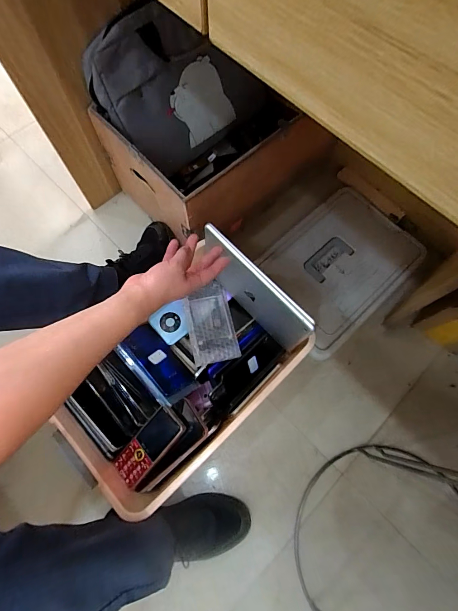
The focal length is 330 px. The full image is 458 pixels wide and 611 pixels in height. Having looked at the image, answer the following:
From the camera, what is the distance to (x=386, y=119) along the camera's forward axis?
0.365 ft

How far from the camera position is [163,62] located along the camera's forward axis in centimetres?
63.2

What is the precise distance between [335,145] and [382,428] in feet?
2.21

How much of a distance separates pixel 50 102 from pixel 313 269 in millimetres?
629

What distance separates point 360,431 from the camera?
0.68 meters

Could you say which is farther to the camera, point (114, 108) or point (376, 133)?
point (114, 108)

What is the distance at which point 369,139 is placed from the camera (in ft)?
0.40

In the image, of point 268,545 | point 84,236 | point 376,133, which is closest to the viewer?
point 376,133

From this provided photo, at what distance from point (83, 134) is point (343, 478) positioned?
87.3 centimetres

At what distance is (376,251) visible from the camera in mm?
798

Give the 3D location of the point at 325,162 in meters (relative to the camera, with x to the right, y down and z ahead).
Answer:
(0.250, -0.370, 0.846)

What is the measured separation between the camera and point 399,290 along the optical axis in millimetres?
773

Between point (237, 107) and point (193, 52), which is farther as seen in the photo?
point (237, 107)

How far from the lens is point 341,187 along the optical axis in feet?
2.83

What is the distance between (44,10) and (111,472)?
0.71 meters

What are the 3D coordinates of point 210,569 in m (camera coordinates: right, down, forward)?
(-0.035, 0.494, 0.612)

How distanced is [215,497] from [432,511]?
0.41 metres

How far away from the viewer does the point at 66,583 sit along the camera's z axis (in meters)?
0.27

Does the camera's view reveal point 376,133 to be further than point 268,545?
No

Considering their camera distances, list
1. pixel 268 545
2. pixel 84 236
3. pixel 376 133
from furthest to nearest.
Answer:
pixel 84 236 → pixel 268 545 → pixel 376 133

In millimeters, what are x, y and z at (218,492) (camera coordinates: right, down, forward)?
(-20, 367, 641)

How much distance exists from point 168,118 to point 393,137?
2.328 ft

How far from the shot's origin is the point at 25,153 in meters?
0.89
